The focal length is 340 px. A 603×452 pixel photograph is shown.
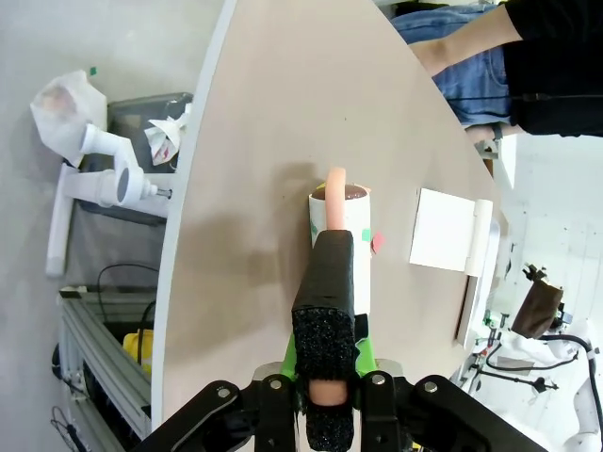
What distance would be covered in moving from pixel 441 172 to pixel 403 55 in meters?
0.209

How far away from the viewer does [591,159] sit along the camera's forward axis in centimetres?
271.8

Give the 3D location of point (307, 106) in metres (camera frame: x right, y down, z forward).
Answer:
(0.005, -0.094, 0.247)

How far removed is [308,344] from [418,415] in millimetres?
42

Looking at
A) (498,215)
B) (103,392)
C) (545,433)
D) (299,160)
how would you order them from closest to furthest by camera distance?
(299,160) < (103,392) < (498,215) < (545,433)

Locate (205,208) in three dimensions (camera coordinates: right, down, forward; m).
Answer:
(-0.055, -0.013, 0.193)

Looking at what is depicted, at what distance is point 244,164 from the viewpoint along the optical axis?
0.692 feet

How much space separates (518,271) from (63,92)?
3.984m

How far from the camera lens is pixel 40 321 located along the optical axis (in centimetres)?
71.5

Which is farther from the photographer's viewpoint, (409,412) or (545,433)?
(545,433)

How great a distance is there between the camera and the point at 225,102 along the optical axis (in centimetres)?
19.2

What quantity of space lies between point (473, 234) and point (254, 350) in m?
0.347

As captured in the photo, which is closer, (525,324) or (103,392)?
(103,392)

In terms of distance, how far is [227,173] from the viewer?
202 mm

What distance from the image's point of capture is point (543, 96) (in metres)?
0.530

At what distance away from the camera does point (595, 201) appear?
8.794 feet

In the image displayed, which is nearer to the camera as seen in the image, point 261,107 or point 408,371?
point 261,107

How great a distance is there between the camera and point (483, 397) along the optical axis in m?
3.231

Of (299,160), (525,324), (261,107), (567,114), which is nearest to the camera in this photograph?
(261,107)

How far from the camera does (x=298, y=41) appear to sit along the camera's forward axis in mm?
229

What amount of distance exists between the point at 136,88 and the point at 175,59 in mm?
169

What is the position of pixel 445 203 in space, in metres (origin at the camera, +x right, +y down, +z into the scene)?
(0.196, -0.037, 0.440)

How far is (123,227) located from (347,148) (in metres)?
0.821
